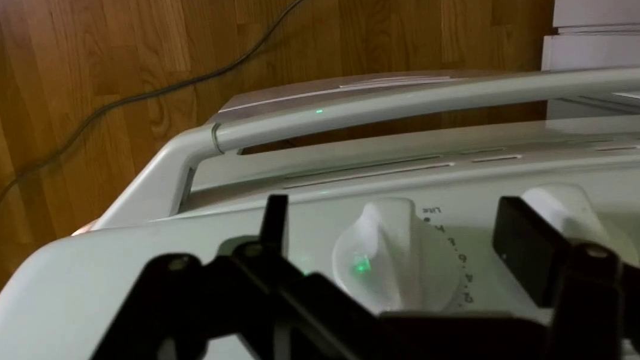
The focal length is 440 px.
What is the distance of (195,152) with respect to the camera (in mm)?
258

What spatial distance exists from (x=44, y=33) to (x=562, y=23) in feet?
3.713

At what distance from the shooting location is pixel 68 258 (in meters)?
0.206

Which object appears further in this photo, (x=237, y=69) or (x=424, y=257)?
(x=237, y=69)

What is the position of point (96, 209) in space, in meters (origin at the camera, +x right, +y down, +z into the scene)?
(-0.565, 0.073, 1.104)

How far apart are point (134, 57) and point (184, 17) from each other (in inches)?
5.88

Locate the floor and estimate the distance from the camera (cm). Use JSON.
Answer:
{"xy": [72, 39], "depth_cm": 97.8}

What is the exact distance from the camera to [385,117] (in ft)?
0.865

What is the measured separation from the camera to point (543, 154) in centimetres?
28.3

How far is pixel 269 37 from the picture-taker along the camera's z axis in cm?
98.9

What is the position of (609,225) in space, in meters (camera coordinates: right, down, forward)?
(0.120, 0.019, 0.186)

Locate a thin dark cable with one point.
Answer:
[200, 79]

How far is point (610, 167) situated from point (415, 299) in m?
0.160

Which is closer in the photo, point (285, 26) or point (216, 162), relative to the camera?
point (216, 162)

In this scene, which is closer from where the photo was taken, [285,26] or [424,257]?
[424,257]

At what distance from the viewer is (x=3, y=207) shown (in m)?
1.094

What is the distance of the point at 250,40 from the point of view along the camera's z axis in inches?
38.95

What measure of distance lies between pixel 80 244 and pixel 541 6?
3.579 feet

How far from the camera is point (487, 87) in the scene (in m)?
0.258
